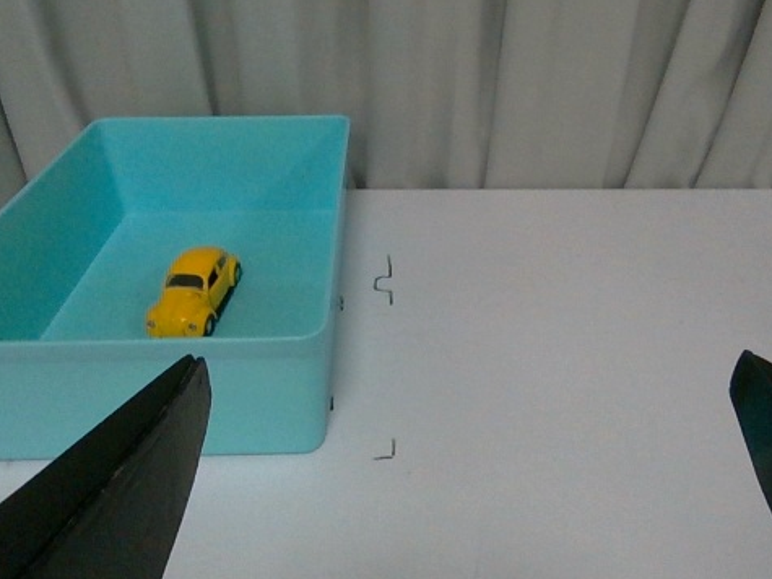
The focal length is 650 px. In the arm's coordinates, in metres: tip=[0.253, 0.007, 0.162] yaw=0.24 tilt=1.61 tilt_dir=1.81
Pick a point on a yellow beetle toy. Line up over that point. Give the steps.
Yellow beetle toy: pixel (194, 290)
Going straight down, the gripper lands: below the image
Error right in the image ~ -0.151 m
Error up in the image ~ 0.307 m
Image right, in the arm's axes = (cos(yaw), sin(yaw)) = (cos(0.24), sin(0.24)) = (0.971, 0.238)
Image up, in the arm's axes = (-sin(yaw), cos(yaw)) = (-0.238, 0.971)
Move = error right * image right + error up * image up = -0.151 * (0.971, 0.238) + 0.307 * (-0.238, 0.971) = (-0.220, 0.262) m
Target = tip + move = (0.253, 0.007) + (-0.220, 0.262) = (0.033, 0.269) m
Distance to move = sqrt((-0.220)**2 + 0.262**2) = 0.342 m
Lined up to begin with (within 0.02 m)? 0.342 >= 0.02, so no
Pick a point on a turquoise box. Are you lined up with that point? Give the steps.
Turquoise box: pixel (275, 379)
Going straight down, the gripper lands: below the image
Error right in the image ~ -0.073 m
Error up in the image ~ 0.191 m
Image right, in the arm's axes = (cos(yaw), sin(yaw)) = (cos(0.24), sin(0.24)) = (0.971, 0.238)
Image up, in the arm's axes = (-sin(yaw), cos(yaw)) = (-0.238, 0.971)
Move = error right * image right + error up * image up = -0.073 * (0.971, 0.238) + 0.191 * (-0.238, 0.971) = (-0.116, 0.168) m
Target = tip + move = (0.253, 0.007) + (-0.116, 0.168) = (0.137, 0.175) m
Distance to move = sqrt((-0.116)**2 + 0.168**2) = 0.204 m
Lined up (within 0.02 m)? 0.204 >= 0.02, so no
